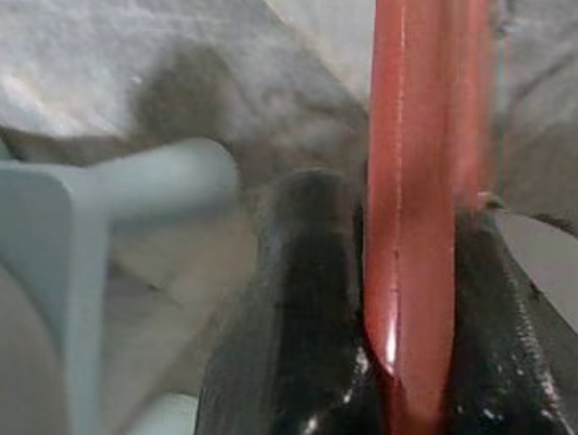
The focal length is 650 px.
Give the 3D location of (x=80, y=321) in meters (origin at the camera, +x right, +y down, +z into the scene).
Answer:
(-0.127, 0.063, 0.415)

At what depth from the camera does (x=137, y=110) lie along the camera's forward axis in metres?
0.686

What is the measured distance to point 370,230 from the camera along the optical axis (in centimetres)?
6.4

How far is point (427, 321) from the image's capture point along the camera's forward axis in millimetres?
61

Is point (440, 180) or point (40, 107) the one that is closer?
point (440, 180)

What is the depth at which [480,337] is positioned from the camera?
61mm

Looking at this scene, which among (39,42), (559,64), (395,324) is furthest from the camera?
(39,42)

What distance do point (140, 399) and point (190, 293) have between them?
4.91 inches

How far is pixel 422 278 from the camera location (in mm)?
62

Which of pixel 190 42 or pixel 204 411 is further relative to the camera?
pixel 190 42

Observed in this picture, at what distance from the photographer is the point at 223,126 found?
2.192 feet

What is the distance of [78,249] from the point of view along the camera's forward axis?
40.8cm

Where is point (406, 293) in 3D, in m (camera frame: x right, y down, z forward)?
(0.011, 0.007, 0.061)

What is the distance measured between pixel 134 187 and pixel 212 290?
8.62 inches

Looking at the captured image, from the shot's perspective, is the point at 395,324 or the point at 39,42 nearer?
the point at 395,324

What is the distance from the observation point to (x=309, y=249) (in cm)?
7.2

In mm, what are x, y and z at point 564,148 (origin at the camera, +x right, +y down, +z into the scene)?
(267, -66, 609)

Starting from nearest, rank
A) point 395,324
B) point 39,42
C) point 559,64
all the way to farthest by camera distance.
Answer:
1. point 395,324
2. point 559,64
3. point 39,42

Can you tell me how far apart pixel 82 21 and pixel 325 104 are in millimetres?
277

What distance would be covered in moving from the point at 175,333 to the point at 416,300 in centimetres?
66.1

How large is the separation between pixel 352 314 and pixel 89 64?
68.6cm

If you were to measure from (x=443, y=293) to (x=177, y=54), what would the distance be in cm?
64.6

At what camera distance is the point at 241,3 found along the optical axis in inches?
25.57
